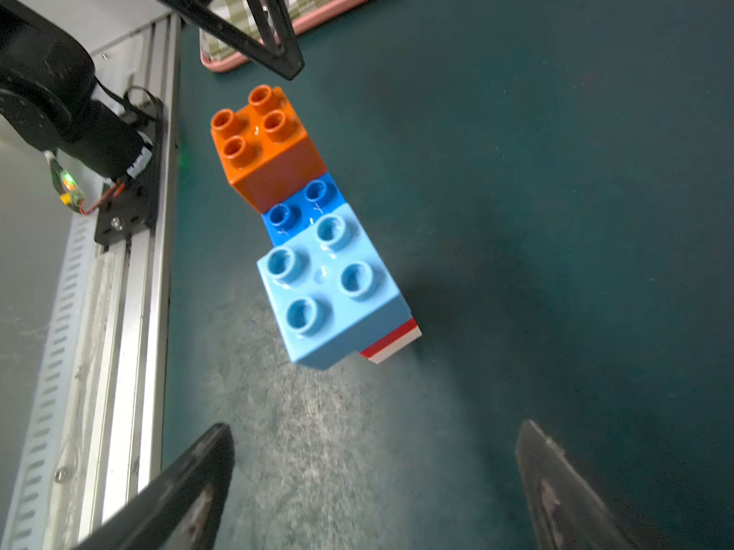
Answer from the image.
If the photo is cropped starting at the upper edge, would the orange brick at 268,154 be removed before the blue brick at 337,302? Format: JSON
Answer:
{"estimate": "yes"}
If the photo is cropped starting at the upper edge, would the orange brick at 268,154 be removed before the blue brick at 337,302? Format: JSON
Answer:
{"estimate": "yes"}
